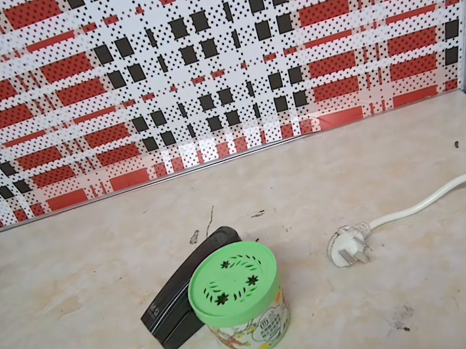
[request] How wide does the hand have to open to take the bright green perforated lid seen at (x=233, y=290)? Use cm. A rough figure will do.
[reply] roughly 7 cm
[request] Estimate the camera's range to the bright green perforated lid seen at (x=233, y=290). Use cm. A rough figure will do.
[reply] roughly 24 cm
